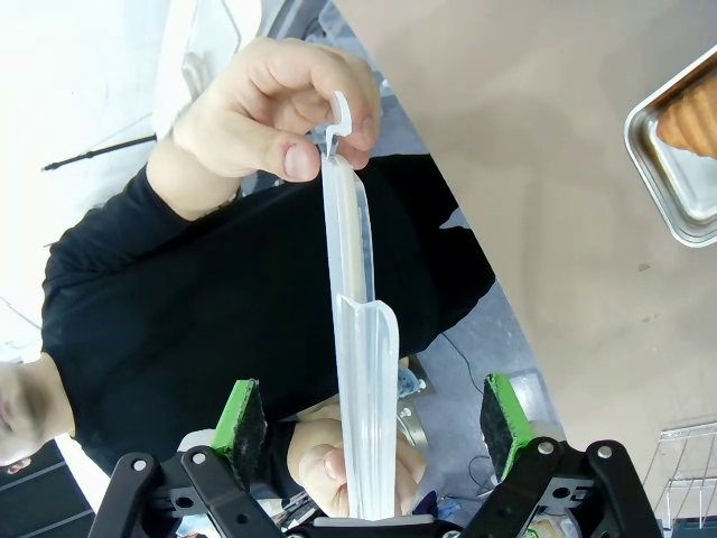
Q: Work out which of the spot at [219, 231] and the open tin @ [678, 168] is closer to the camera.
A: The open tin @ [678, 168] is nearer.
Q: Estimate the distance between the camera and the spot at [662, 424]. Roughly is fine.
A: 36 cm, roughly.
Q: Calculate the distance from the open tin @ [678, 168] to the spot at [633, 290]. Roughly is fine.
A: Roughly 14 cm.
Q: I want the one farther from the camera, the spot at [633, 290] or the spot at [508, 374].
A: The spot at [508, 374] is the farther one.
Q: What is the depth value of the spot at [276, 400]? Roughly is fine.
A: About 50 cm.
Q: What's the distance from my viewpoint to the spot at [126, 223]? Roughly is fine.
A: The depth is 41 cm.
